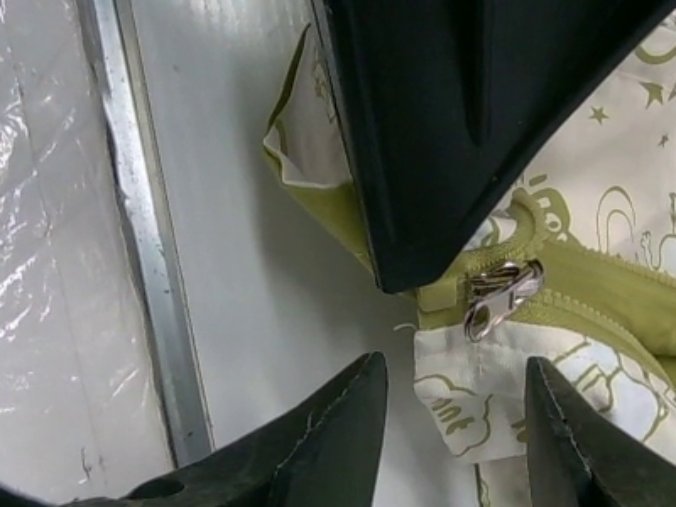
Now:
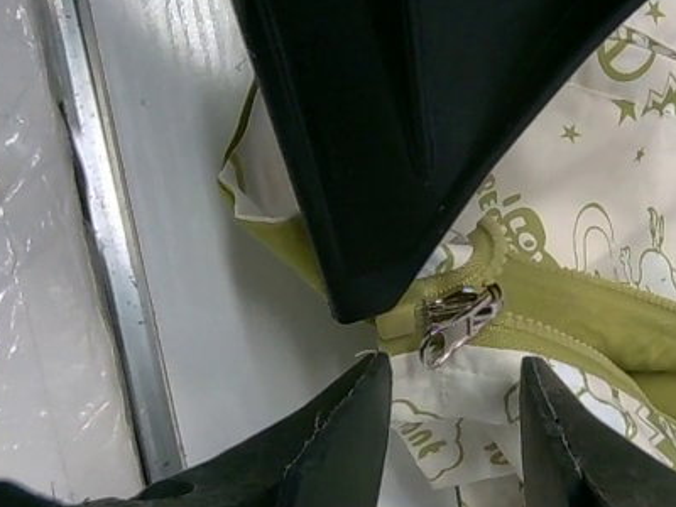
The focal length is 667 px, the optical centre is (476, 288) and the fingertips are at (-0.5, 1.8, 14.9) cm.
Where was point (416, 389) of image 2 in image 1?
[453, 364]
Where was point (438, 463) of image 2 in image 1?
[465, 440]
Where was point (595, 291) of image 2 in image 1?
[620, 274]
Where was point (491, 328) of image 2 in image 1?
[530, 304]
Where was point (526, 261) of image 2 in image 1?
[553, 241]
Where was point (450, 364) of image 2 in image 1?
[489, 339]
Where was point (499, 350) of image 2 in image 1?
[537, 327]
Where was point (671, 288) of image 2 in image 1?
out of view
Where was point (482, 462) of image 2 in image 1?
[508, 439]
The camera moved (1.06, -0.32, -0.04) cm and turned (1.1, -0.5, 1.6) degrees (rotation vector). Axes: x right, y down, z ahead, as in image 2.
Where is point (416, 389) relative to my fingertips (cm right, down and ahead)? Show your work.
Match in image 1: (453, 364)
Lens distortion: small
With the camera's turn undone = (453, 364) rotated by (-1.1, 0.5, -1.6) degrees = (461, 378)
Shift in x = 461 - 416 = 45 px
Pixels from centre = 461 - 476 = -15 px
Depth = (focal length * move right - pixels from centre * move ahead) / shift = (667 * 1.06 - (-15) * (-0.04)) / 45 = (707.02 - 0.6) / 45 = 706.42 / 45 = 15.7 cm
Right of the camera = (x - centre x) * depth / focal length = (416 - 476) * 15.7 / 667 = -1.4 cm
Down from the camera = (y - centre y) * depth / focal length = (389 - 288) * 15.7 / 667 = 2.4 cm
Offset = (right, down, depth) - fingertips = (-1.4, 2.4, 15.7) - (-0.5, 1.8, 14.9) = (-0.9, 0.6, 0.8) cm
Between the fingers? yes
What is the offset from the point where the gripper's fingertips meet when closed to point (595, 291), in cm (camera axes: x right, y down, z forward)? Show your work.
Match in image 1: (620, 274)
Lens distortion: small
With the camera's turn undone = (620, 274) rotated by (-1.1, 0.5, -1.6) degrees = (626, 283)
Shift in x = 626 - 595 = 31 px
Pixels from centre = 626 - 476 = 150 px
Depth = (focal length * move right - pixels from centre * move ahead) / shift = (667 * 1.06 - 150 * (-0.04)) / 31 = (707.02 - (-6)) / 31 = 713.02 / 31 = 23.0 cm
Right of the camera = (x - centre x) * depth / focal length = (595 - 476) * 23.0 / 667 = 4.1 cm
Down from the camera = (y - centre y) * depth / focal length = (291 - 288) * 23.0 / 667 = 0.1 cm
Offset = (right, down, depth) - fingertips = (4.1, 0.1, 23.0) - (-0.5, 1.8, 14.9) = (4.6, -1.7, 8.1) cm
Between the fingers? no
